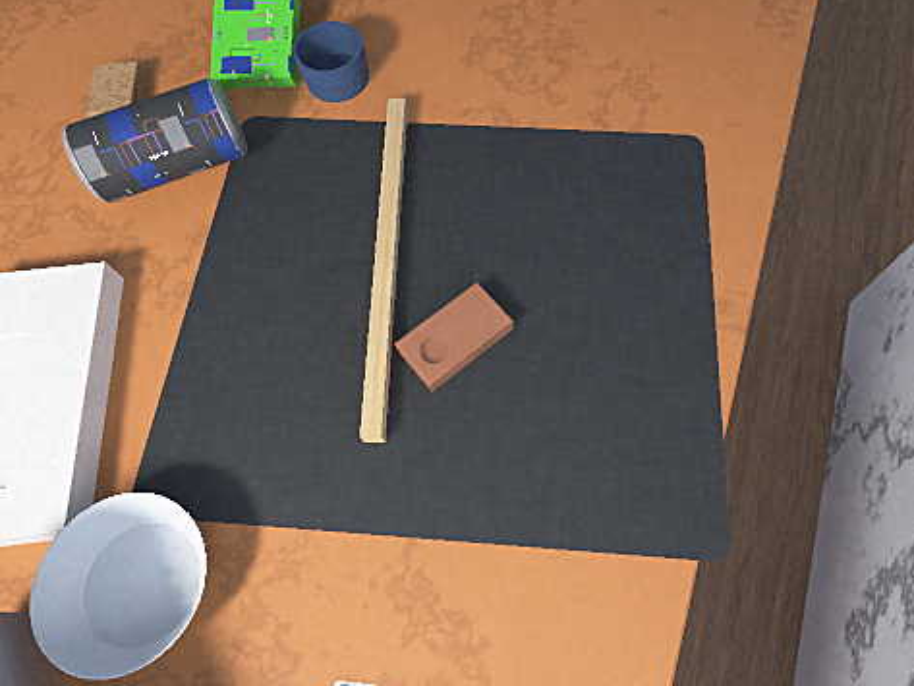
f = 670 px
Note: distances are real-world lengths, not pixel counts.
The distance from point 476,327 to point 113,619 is 30.1 cm.
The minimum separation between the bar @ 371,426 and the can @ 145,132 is 11.5 cm.
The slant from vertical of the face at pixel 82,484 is 0 deg.
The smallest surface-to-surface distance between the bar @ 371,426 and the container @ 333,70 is 3.6 cm.
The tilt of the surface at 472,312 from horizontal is 0 deg.
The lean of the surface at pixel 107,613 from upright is 90 deg.
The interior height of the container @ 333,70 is 3.4 cm.
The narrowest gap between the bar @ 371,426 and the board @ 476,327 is 0.5 cm.
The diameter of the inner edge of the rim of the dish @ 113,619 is 10.4 cm.
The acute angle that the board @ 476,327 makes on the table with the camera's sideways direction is 38 deg.
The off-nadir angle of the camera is 23 deg.
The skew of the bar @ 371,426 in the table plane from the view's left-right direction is 89 deg.
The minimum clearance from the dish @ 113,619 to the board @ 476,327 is 17.1 cm.
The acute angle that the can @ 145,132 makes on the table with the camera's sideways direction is 23 deg.
